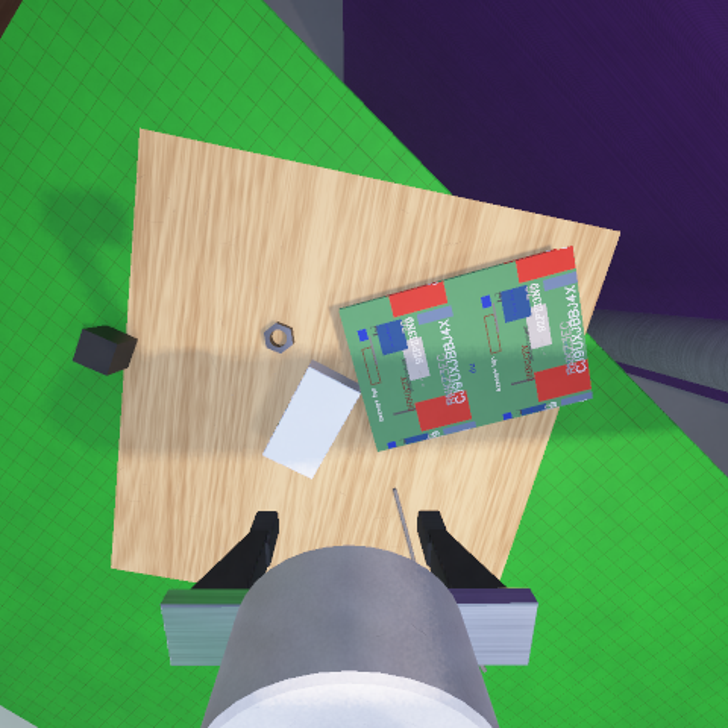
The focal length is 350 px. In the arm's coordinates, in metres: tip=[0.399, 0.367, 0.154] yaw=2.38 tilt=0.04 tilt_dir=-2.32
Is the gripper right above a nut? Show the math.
Nut: pixel (272, 343)
Where the gripper would land: (347, 397)
Gap right in the picture ≈ -0.071 m
Gap up in the picture ≈ 0.047 m
Picture right, in the arm's axes = (cos(yaw), sin(yaw)) = (cos(2.38), sin(2.38)) = (-0.724, 0.690)
Picture up, in the arm's axes = (-sin(yaw), cos(yaw)) = (-0.690, -0.724)
Move = gap right · picture right + gap up · picture up = -0.071 · (-0.724, 0.690) + 0.047 · (-0.690, -0.724) = (0.019, -0.083) m
New position = tip + move = (0.399, 0.367) + (0.019, -0.083) = (0.418, 0.284) m
Length of the move = √(0.019² + (-0.083)²) = 0.085 m
Lined up (within 0.02 m)? 0.085 ≥ 0.02, so no
